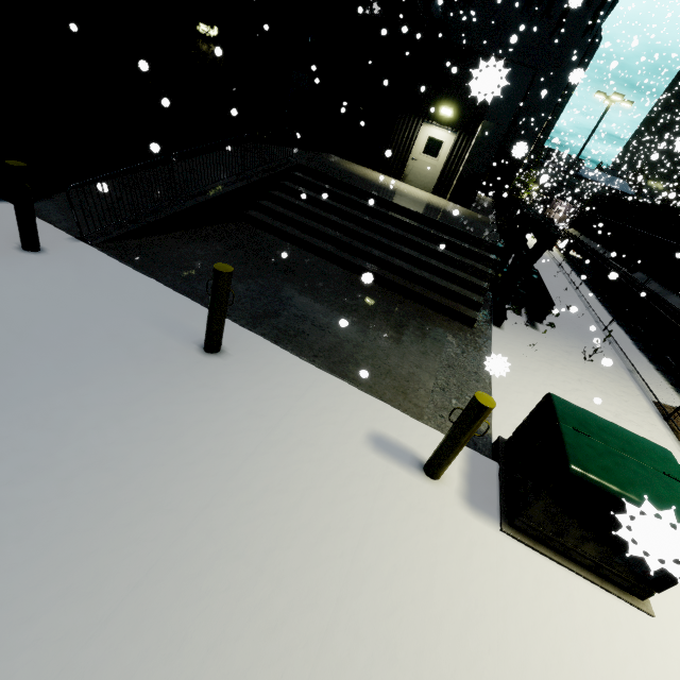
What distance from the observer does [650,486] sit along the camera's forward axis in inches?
123

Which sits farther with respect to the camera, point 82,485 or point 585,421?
point 585,421

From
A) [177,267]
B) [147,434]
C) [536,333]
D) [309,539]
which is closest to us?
[309,539]

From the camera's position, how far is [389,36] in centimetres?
1356

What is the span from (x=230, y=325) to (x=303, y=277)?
2.70 m

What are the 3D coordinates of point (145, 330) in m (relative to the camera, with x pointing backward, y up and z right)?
(-4.26, 0.11, -2.44)

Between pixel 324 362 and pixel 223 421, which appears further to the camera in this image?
pixel 324 362

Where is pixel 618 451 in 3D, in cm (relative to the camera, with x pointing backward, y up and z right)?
(-346, -113, 284)

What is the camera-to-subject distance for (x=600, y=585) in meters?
3.28

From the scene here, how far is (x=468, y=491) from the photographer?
12.3 ft

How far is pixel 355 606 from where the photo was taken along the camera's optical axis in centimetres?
253

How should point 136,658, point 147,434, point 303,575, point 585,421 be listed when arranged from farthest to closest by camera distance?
point 585,421, point 147,434, point 303,575, point 136,658

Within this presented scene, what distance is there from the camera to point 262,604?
7.79 ft

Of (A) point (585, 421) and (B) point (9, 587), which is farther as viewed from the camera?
(A) point (585, 421)

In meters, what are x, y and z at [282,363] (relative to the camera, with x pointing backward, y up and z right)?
(-4.57, -0.32, -0.78)

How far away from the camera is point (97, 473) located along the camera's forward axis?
2.72 m

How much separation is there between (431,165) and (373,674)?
646 inches

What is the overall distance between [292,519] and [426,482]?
5.07 ft

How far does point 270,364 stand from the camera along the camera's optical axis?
176 inches

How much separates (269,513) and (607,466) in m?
3.11

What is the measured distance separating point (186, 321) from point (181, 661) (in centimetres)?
361

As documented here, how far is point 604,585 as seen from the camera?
329 centimetres

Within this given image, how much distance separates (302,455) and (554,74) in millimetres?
32513
